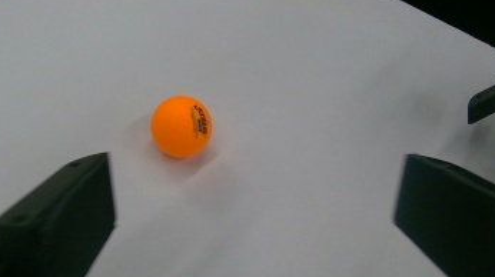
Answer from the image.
The orange ball located at (180, 123) is roughly 38 millimetres across.
The camera is separated from the orange ball located at (180, 123) by 188 millimetres.
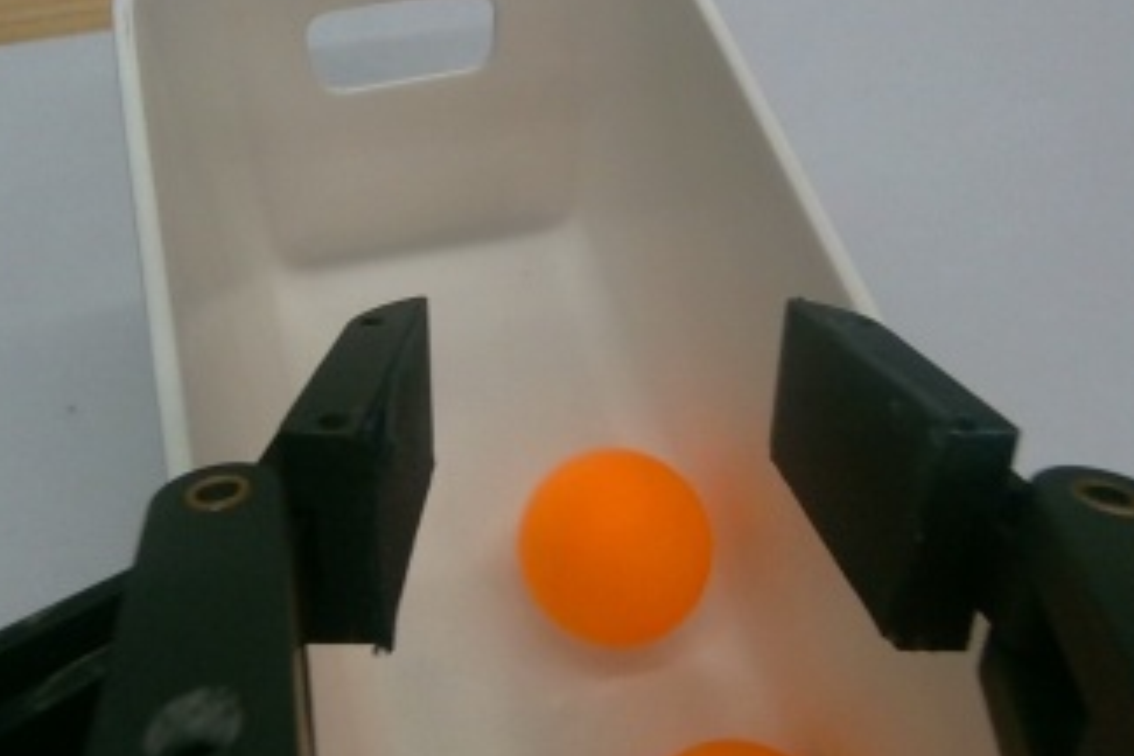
The camera is separated from the white bin located at (561, 187) by 209 millimetres.
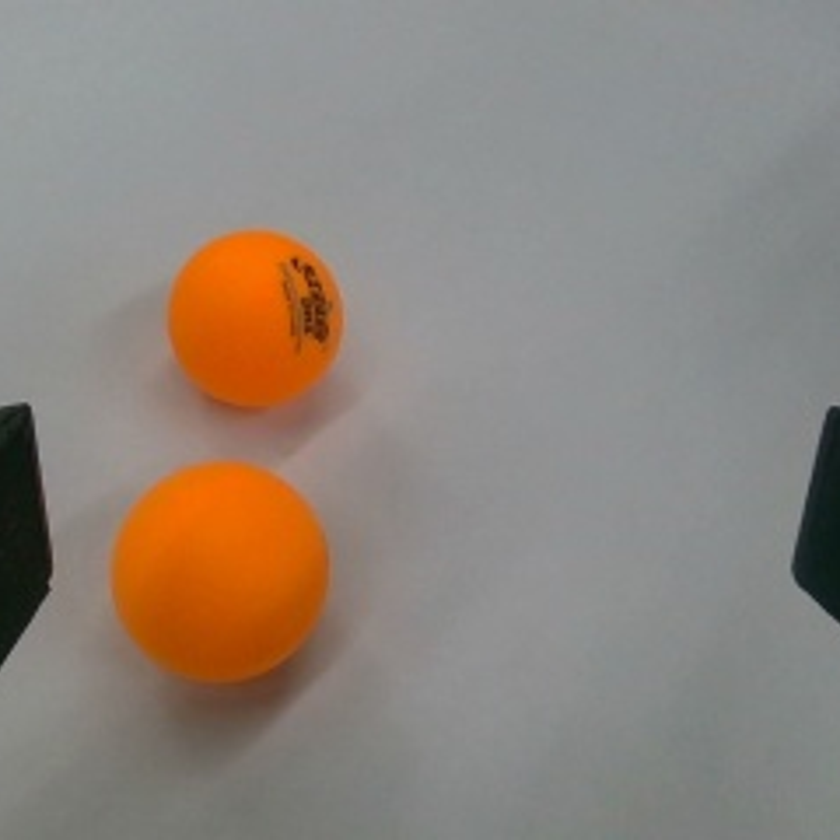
The camera is separated from the orange ball located at (218, 551) by 129 millimetres.
